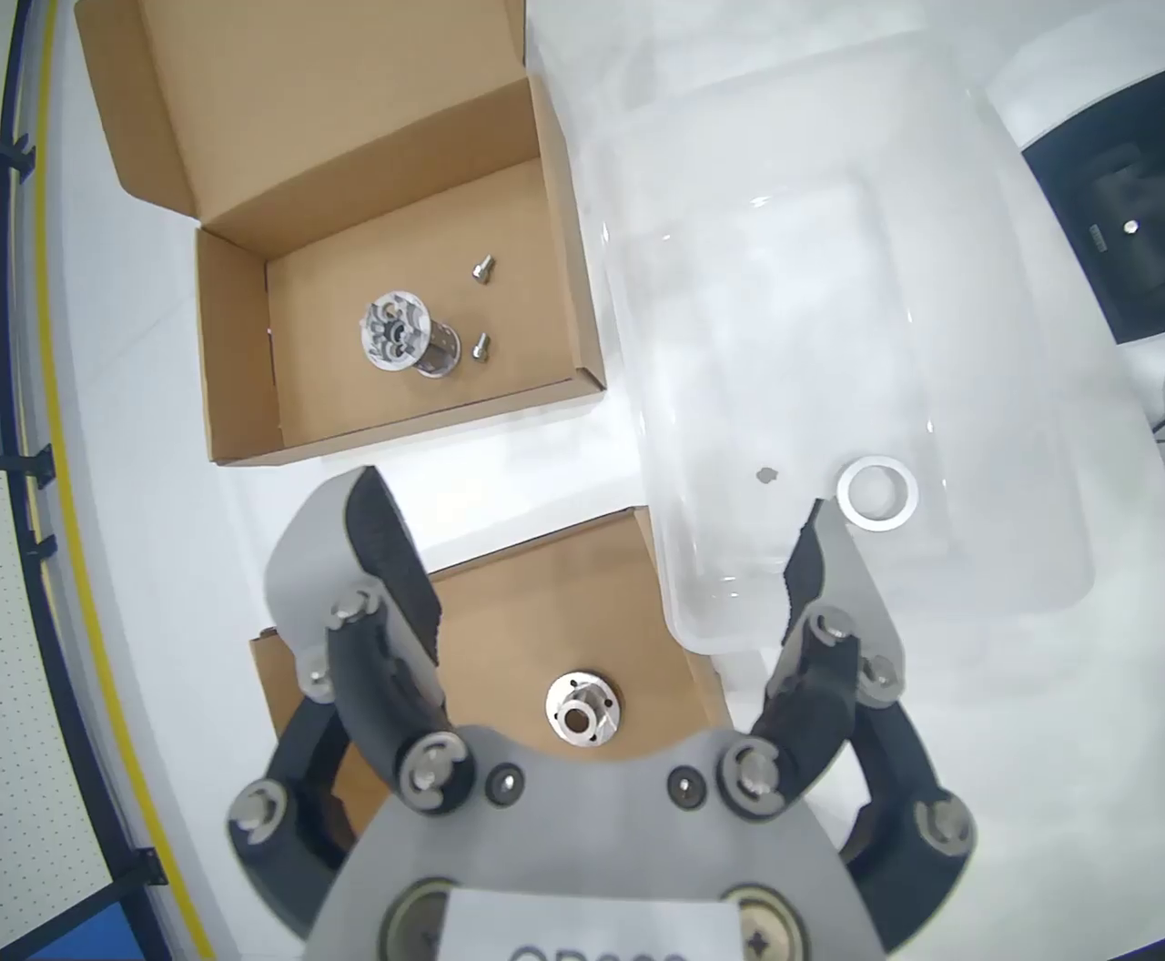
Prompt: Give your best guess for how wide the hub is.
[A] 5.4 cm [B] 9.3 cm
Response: [A] 5.4 cm

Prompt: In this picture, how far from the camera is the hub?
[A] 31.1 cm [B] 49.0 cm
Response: [A] 31.1 cm

